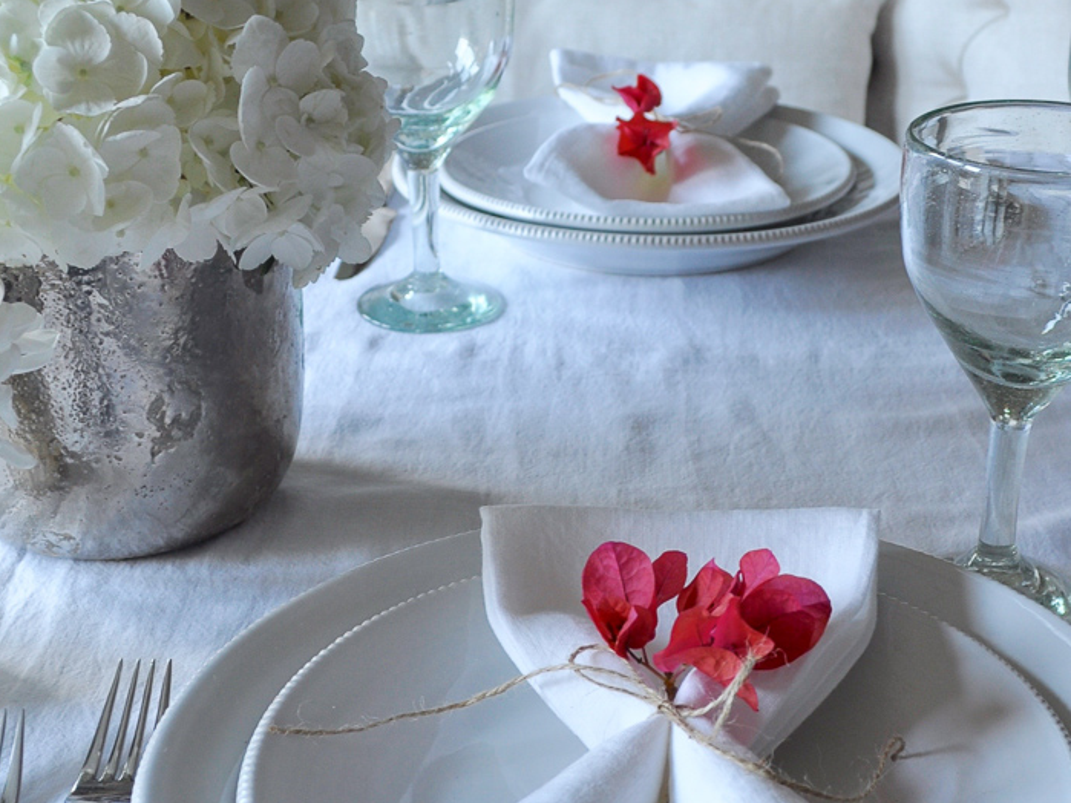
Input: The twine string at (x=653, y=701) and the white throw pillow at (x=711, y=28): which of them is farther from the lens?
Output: the white throw pillow
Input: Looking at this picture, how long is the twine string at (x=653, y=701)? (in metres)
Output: 0.190 m
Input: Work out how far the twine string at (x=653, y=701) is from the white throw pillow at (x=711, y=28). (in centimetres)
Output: 106.4 cm
